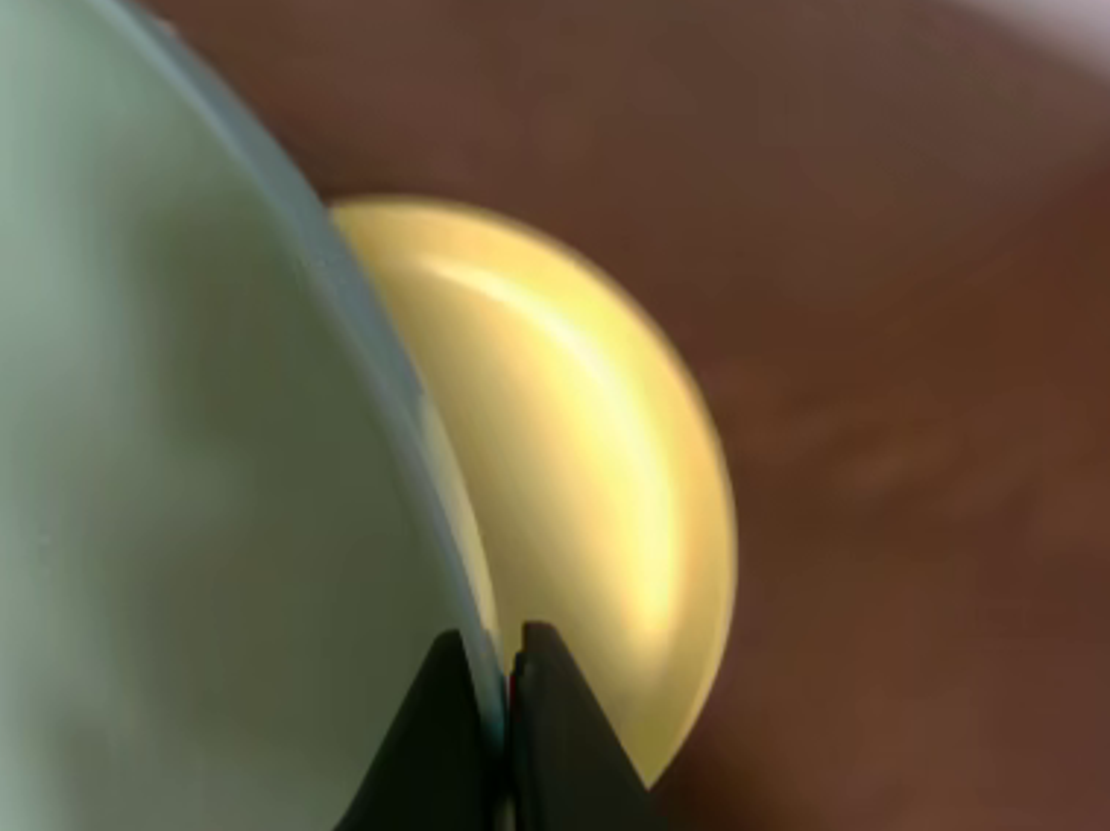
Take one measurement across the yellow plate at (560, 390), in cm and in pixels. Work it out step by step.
Real size ≈ 15.9 cm
Opposite edges: (481, 210), (682, 741)
Apparent size = √((682 − 481)² + (741 − 210)²) = 568 px
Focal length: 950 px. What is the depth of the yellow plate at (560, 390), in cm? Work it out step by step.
Depth = focal length × real size / apparent size = 950 × 15.9 / 568 = 26.6 cm
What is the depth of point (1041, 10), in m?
0.541
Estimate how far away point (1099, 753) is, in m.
0.347
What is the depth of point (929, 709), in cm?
32.7
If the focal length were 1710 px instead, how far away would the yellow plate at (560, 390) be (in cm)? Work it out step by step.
Depth = focal length × real size / apparent size = 1710 × 15.9 / 568 = 47.9 cm
